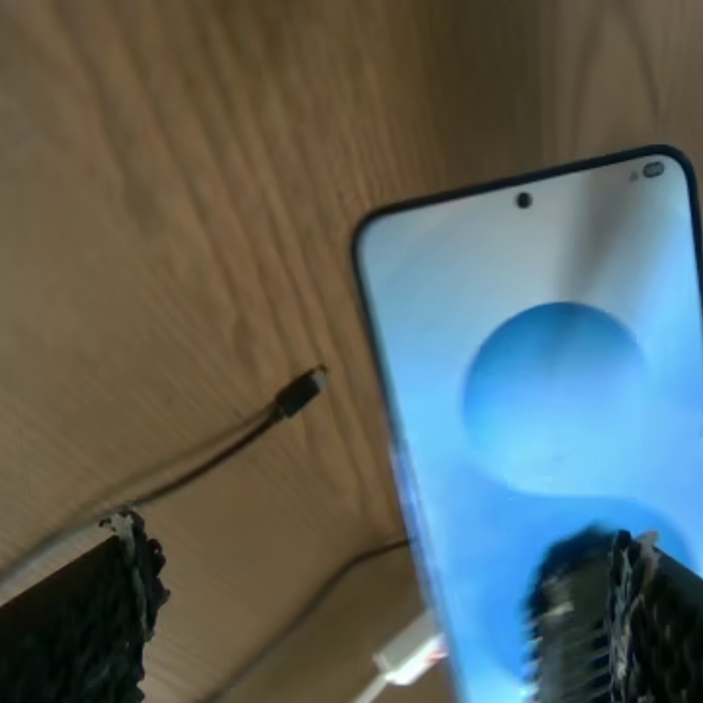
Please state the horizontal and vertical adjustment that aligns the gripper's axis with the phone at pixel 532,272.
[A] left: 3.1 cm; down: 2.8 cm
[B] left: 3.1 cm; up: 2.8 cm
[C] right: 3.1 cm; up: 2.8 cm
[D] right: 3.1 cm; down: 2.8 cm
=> C
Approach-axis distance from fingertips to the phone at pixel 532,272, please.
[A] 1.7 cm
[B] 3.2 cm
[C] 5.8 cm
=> C
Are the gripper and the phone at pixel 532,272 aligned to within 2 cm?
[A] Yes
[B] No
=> B
